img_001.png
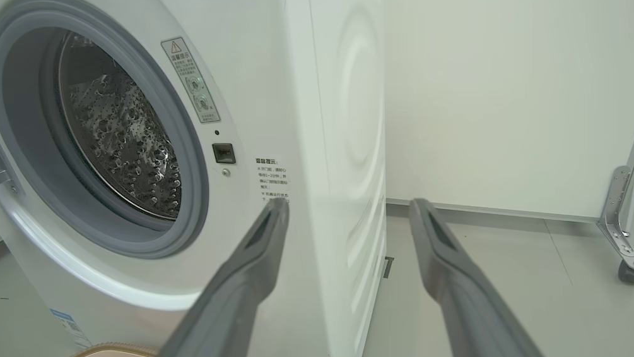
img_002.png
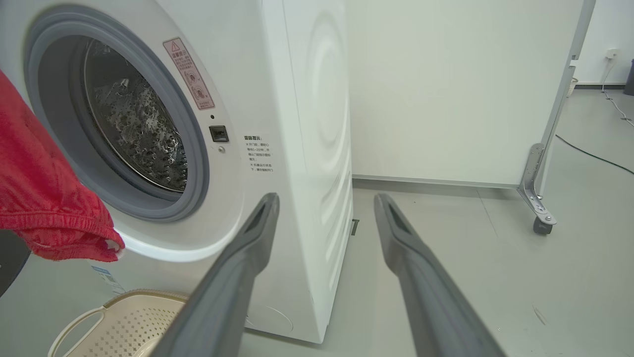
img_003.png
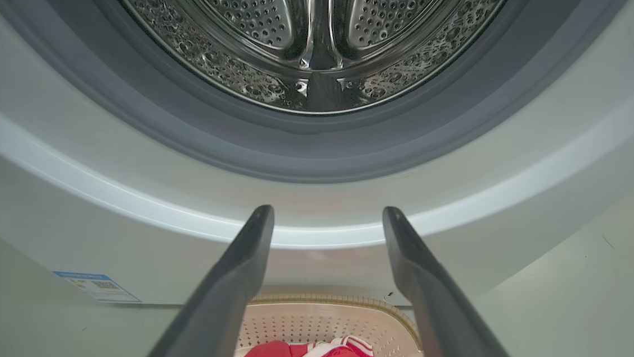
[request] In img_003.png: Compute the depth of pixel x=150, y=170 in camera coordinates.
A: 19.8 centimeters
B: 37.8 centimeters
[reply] A
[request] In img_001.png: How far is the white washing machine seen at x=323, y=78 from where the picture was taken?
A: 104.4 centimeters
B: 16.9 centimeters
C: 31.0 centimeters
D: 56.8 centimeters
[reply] C
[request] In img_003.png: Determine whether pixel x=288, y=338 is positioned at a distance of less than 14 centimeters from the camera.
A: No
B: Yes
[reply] A
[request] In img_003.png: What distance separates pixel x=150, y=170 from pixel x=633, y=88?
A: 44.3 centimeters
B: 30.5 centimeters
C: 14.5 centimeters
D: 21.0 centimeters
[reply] B
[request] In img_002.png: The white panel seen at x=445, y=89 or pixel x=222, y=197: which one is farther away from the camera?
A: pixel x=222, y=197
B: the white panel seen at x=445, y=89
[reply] B
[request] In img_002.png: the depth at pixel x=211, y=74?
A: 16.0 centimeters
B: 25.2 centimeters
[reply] B
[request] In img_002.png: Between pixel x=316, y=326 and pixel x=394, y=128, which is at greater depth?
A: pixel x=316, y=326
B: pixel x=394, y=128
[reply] B
